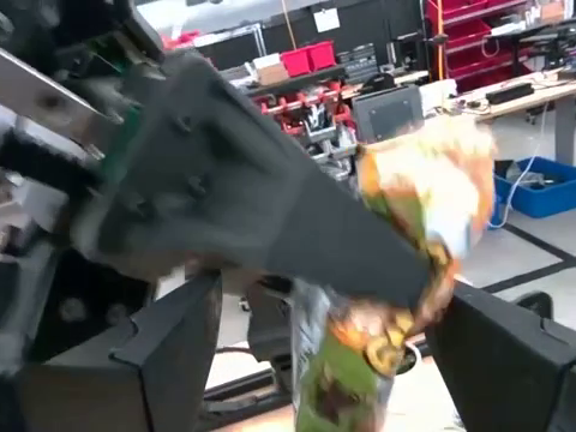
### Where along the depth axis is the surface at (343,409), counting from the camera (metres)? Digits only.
0.10

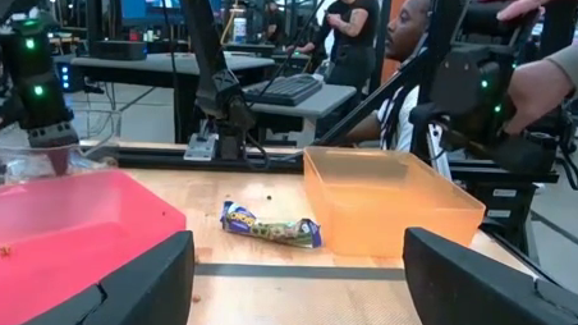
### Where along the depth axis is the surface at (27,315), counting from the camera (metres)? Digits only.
0.34

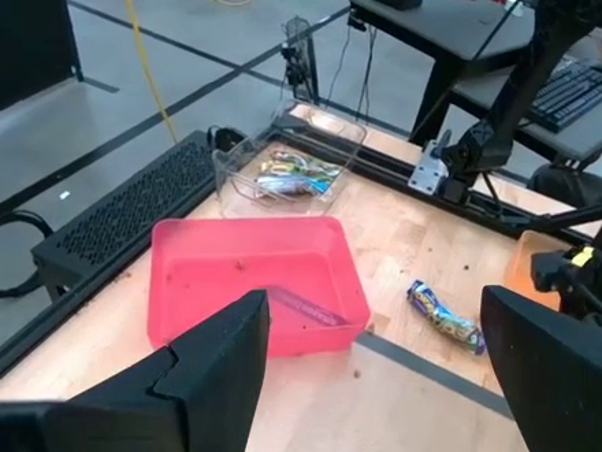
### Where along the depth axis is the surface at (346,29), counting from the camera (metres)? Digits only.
3.66

